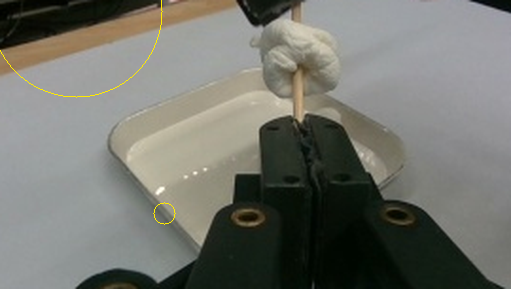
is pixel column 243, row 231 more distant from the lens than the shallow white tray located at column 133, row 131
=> no
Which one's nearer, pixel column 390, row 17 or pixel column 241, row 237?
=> pixel column 241, row 237
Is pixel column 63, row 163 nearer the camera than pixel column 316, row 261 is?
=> no
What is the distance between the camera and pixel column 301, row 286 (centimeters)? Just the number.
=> 8.2
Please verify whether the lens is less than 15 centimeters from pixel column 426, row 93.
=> no
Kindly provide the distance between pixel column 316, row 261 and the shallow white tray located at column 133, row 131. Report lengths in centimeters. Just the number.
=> 22.4
